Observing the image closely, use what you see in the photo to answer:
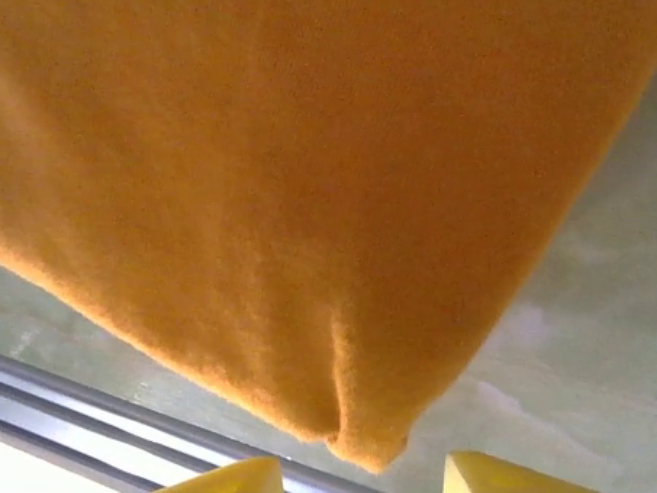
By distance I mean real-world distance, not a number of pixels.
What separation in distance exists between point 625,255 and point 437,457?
0.078m

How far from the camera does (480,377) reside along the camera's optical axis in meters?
0.126

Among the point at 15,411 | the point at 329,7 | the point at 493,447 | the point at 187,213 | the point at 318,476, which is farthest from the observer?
the point at 15,411

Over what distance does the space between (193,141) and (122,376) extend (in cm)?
11.1

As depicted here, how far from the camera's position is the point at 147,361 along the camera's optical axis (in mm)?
175

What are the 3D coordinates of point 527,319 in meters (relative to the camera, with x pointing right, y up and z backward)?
(0.040, -0.015, -0.112)

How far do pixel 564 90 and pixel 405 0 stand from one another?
1.05 inches

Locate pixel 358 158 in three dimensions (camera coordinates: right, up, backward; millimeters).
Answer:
(5, 15, -95)

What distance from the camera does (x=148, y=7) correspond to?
0.098 metres

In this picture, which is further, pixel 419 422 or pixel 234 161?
pixel 419 422

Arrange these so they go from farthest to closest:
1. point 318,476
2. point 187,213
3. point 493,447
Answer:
point 318,476 > point 493,447 > point 187,213

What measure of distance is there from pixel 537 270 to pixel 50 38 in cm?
10.1

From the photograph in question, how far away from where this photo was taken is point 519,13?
0.255 ft

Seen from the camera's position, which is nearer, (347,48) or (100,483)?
(347,48)

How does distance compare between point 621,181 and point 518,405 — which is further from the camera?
point 518,405

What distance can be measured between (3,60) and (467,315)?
0.101m

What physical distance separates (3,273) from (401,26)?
15.3cm

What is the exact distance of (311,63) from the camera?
0.091 meters

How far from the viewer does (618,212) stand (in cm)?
9.3

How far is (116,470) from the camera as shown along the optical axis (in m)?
0.238

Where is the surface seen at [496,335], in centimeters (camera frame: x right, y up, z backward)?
(3.6, -1.9, -11.8)

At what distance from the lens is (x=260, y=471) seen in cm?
8.2

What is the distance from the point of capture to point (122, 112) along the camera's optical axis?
10.8cm
